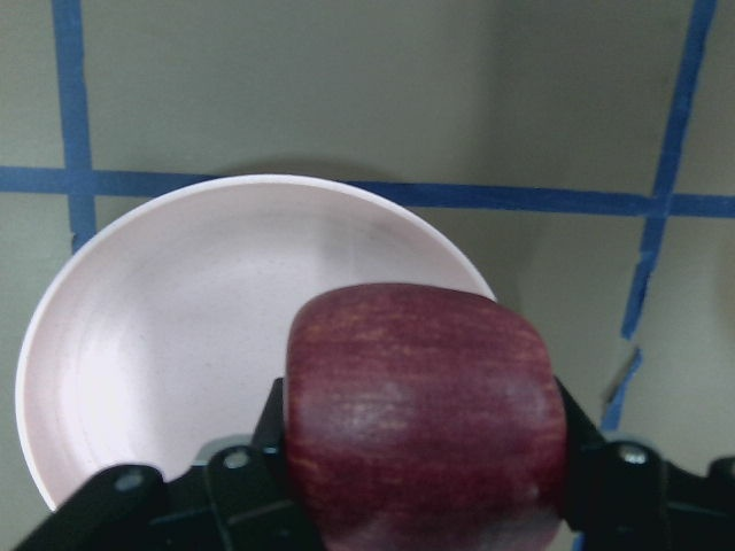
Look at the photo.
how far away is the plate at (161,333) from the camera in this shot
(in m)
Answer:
0.219 meters.
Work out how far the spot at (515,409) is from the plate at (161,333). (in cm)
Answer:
15.3 centimeters.
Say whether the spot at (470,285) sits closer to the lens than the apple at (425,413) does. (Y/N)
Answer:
N.
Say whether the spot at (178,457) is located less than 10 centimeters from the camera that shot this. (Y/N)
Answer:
N.
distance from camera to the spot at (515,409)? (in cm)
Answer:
12.3 centimeters.
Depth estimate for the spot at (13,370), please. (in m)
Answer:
0.225 meters.
